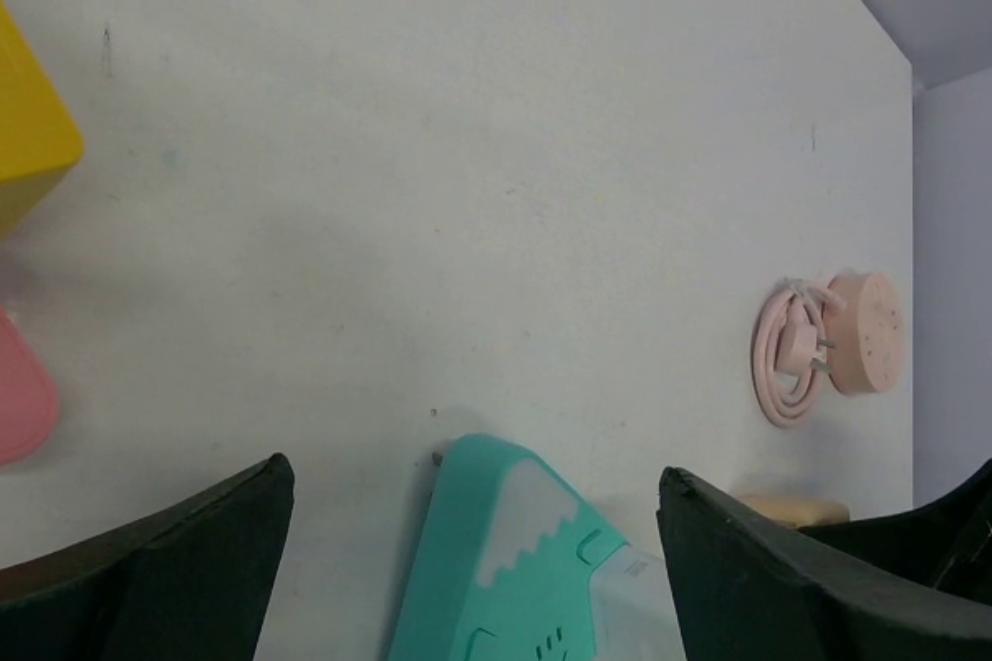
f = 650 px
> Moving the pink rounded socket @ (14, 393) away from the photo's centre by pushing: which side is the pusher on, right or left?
right
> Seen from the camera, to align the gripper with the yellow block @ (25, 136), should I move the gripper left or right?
left
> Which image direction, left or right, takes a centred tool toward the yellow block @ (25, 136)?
left
